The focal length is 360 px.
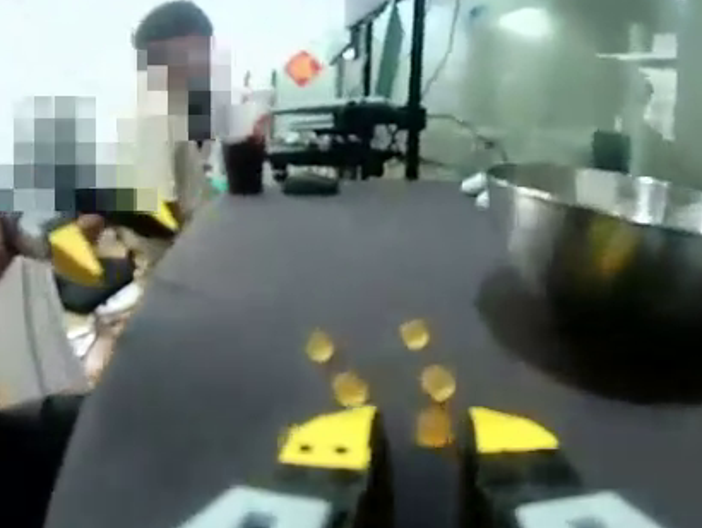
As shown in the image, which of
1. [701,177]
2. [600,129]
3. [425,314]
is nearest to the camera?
[425,314]

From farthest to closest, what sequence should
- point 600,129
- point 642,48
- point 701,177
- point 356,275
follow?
point 600,129 → point 642,48 → point 701,177 → point 356,275

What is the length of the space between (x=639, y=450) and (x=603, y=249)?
0.289 feet

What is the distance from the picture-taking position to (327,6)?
275.3cm

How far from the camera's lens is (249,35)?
284.5cm

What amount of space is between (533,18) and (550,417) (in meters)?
0.965

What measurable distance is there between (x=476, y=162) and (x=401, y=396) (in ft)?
3.530

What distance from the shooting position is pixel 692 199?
178 mm

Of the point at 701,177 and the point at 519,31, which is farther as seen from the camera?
the point at 519,31

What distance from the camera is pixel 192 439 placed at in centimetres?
12.9

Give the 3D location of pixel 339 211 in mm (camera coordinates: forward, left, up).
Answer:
(489, 16, 71)

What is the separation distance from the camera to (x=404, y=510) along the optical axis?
99 mm

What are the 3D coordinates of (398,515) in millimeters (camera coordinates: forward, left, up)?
(97, -11, -83)

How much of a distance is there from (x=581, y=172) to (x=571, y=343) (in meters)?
0.148

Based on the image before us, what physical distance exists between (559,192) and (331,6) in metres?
3.460

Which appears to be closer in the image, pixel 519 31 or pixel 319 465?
pixel 319 465

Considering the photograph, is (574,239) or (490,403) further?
(490,403)

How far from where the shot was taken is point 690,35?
291mm

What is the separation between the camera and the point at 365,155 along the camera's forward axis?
1.725 meters

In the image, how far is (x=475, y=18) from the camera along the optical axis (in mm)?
932

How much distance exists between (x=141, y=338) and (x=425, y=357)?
174mm

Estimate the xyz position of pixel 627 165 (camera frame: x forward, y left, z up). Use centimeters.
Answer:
(52.5, -52.6, 19.0)

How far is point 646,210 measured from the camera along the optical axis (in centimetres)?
20.8
